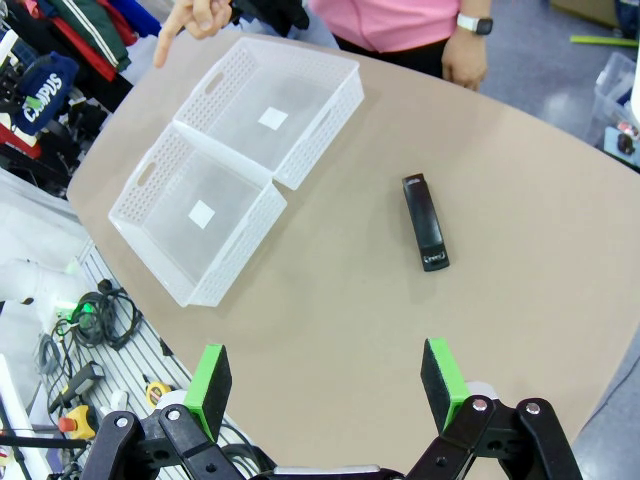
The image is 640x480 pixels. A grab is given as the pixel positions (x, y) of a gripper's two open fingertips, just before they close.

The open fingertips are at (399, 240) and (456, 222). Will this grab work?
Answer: Yes

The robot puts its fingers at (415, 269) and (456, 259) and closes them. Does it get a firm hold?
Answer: No

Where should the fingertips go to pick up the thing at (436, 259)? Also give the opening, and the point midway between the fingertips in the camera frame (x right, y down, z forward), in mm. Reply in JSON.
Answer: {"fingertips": [[406, 229], [445, 219]], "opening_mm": 51, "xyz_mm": [131, -28, 440]}

